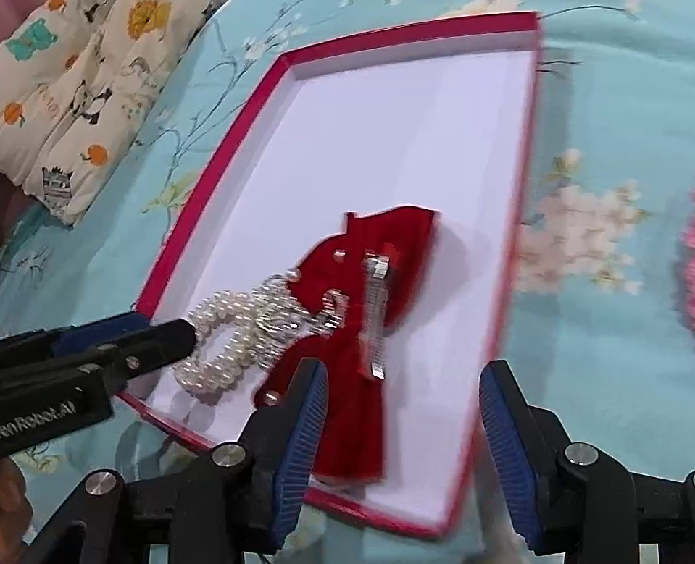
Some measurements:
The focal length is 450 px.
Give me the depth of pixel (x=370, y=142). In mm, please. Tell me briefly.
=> About 267 mm.
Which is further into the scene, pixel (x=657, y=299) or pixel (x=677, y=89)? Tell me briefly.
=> It's pixel (x=677, y=89).
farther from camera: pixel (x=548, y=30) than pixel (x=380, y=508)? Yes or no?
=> yes
